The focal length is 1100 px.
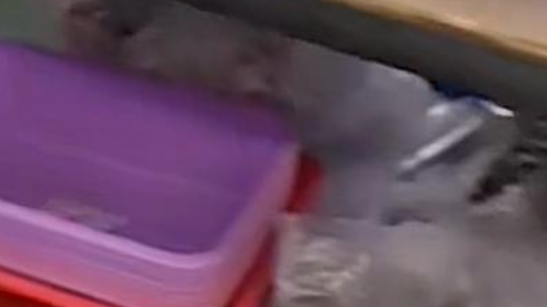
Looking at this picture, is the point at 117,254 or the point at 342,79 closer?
the point at 117,254

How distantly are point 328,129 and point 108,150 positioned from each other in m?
0.181

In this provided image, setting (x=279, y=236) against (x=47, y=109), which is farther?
(x=47, y=109)

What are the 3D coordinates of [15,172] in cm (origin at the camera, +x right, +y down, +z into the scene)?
(-21.0, 1.6, 91.4)

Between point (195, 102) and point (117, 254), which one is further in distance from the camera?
point (195, 102)

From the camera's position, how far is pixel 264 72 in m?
0.960

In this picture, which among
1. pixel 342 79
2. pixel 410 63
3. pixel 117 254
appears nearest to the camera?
pixel 410 63

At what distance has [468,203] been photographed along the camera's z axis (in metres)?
0.943

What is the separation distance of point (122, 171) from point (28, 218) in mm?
172

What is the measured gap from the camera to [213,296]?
73.5 centimetres

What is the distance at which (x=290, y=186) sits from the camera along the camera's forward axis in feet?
3.034

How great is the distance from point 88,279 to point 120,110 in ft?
0.699

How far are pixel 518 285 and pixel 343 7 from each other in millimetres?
363

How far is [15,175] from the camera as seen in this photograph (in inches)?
35.95

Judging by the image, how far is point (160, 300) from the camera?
0.736 m

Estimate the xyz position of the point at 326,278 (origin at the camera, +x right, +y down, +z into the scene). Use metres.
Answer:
(0.035, 0.082, 0.728)

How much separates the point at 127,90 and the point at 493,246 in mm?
326

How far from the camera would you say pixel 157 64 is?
1.013 meters

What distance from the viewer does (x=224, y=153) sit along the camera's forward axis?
3.041 feet

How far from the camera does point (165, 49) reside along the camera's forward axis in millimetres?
998

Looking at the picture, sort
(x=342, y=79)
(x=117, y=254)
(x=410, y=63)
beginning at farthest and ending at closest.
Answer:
(x=342, y=79)
(x=117, y=254)
(x=410, y=63)

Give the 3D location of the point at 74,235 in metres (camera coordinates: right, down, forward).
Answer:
(-0.131, 0.054, 0.738)

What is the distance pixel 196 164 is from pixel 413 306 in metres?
0.216
